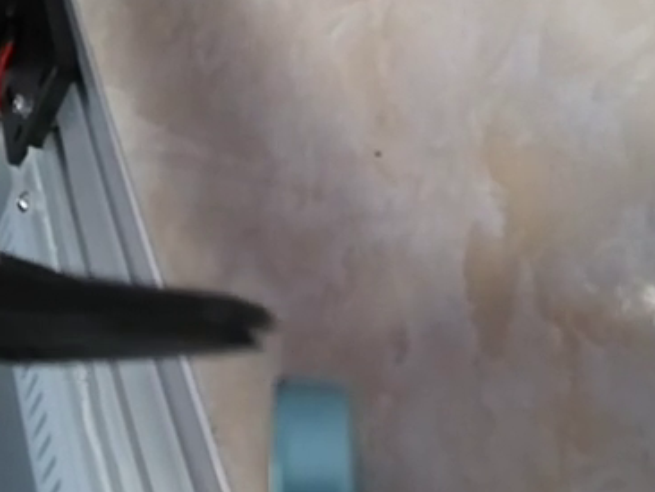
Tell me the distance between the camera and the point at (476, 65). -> about 203 mm
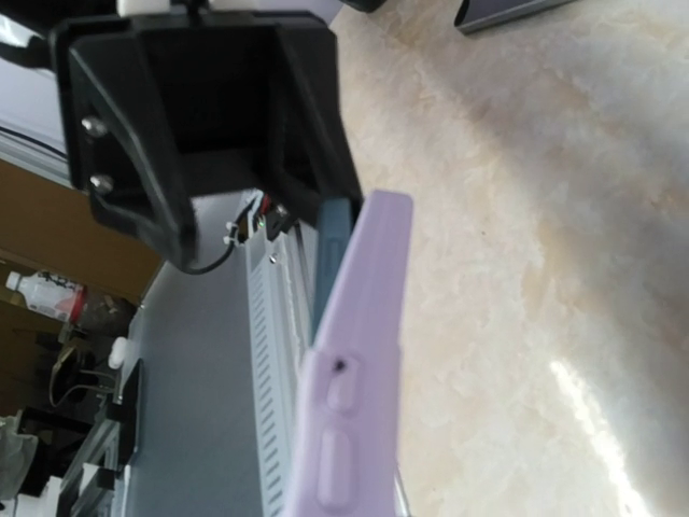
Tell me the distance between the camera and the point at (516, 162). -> about 282 mm
